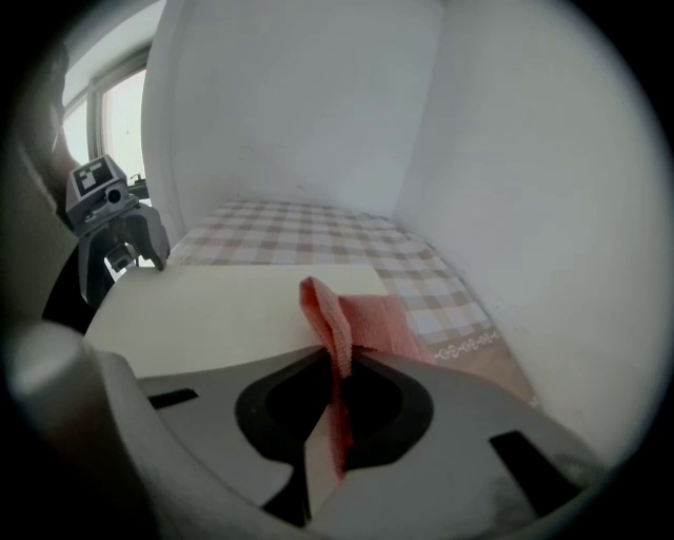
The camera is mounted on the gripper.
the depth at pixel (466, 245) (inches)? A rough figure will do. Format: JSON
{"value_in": 13}
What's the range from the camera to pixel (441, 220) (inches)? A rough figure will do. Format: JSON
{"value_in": 17}
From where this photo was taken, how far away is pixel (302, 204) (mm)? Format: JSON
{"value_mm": 562}
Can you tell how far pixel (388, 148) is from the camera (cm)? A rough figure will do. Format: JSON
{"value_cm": 52}
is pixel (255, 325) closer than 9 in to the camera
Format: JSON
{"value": true}
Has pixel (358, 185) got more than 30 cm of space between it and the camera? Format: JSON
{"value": true}
